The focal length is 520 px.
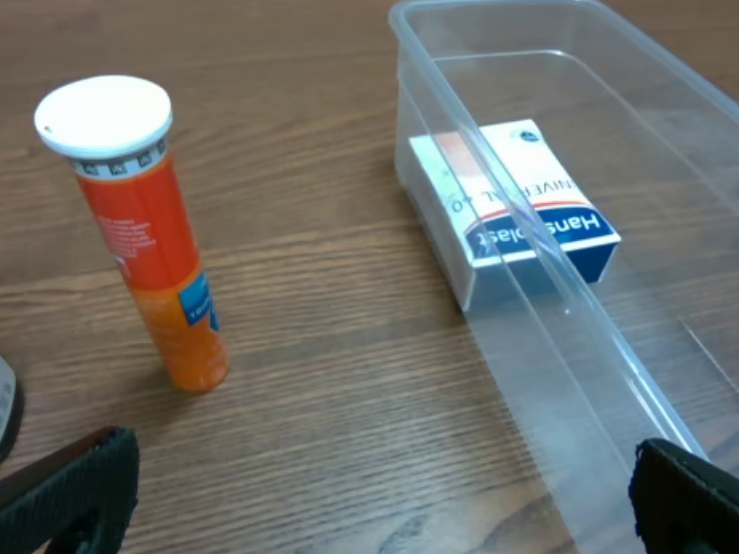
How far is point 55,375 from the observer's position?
23.6 cm

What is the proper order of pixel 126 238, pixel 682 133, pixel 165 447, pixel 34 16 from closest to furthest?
pixel 126 238, pixel 165 447, pixel 682 133, pixel 34 16

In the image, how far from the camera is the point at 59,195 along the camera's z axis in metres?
0.312

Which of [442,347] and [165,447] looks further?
[442,347]

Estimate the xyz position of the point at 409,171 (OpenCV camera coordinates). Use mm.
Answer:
(24, -63, 310)

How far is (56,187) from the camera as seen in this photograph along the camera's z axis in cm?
31.7

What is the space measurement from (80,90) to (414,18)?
186mm

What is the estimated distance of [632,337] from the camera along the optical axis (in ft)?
0.866

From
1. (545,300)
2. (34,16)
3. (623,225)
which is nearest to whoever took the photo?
(545,300)

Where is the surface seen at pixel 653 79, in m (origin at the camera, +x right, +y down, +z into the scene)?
(0.147, -0.102, 0.262)

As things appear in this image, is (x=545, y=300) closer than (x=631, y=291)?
Yes

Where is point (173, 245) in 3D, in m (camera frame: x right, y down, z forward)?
(-0.062, -0.010, 0.165)

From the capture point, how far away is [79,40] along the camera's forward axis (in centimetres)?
43.3

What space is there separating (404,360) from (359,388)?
26 mm

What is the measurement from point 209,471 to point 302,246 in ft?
0.425

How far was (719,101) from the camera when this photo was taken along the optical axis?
23.2 centimetres

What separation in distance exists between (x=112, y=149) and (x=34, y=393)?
15.3cm

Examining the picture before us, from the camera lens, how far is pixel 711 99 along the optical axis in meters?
0.233

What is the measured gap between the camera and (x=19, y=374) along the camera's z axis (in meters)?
0.236

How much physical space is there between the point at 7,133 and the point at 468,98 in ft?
1.000

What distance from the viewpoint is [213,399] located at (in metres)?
0.232

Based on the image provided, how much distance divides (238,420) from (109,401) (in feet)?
0.189

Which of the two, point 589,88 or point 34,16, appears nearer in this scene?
point 589,88
